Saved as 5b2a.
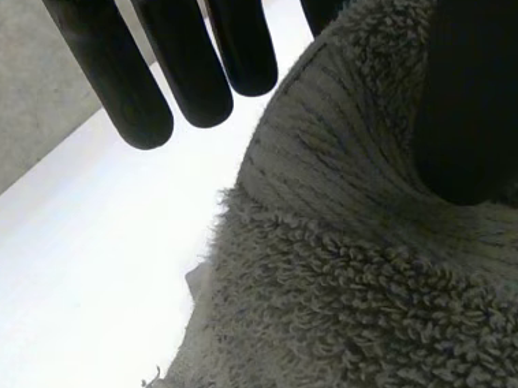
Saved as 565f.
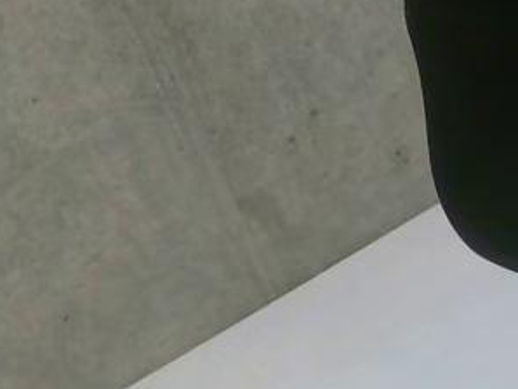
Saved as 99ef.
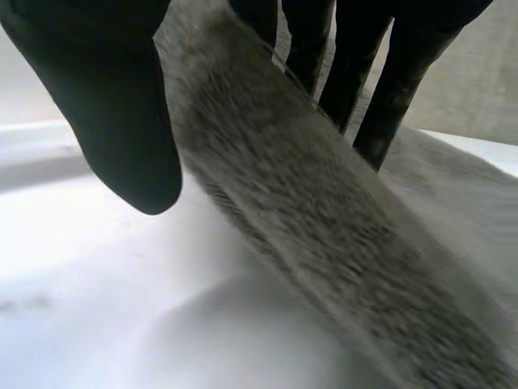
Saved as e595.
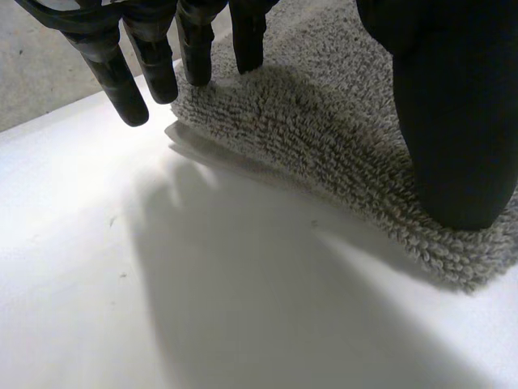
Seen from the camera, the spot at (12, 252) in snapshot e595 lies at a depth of 310mm.
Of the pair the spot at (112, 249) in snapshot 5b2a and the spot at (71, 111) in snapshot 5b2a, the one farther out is the spot at (71, 111) in snapshot 5b2a.
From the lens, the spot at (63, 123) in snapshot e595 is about 509mm away.
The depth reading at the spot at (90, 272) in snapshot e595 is 273mm.
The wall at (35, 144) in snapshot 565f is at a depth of 669mm.
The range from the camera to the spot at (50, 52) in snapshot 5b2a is 642mm.
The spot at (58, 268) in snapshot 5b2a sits 445mm from the camera.
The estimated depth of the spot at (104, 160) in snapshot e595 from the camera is 404mm.
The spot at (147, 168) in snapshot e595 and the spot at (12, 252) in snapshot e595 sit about 156mm from each other.
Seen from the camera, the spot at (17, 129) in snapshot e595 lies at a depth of 532mm.
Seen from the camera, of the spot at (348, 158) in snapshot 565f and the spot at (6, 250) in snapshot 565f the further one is the spot at (348, 158) in snapshot 565f.
